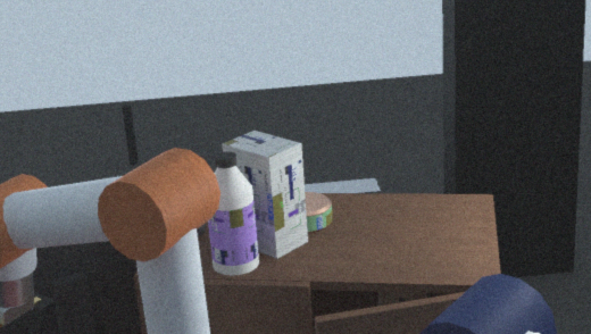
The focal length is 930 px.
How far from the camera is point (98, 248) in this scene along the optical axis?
156.4 centimetres

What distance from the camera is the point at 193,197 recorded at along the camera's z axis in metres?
1.086

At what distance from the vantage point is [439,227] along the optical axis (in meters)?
1.408

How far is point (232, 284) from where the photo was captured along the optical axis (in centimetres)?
128.8

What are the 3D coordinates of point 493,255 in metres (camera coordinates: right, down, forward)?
(0.279, 0.124, 1.318)

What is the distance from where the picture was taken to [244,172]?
52.48 inches

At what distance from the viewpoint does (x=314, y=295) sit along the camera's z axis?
160.3 centimetres

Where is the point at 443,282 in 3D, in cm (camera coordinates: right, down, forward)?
(19.9, 15.5, 125.8)

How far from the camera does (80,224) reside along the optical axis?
113.6 cm

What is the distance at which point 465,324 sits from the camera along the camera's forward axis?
95.8cm

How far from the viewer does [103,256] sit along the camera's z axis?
157.3 cm

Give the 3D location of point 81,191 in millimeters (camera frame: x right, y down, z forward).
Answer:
(-265, 30, 1146)
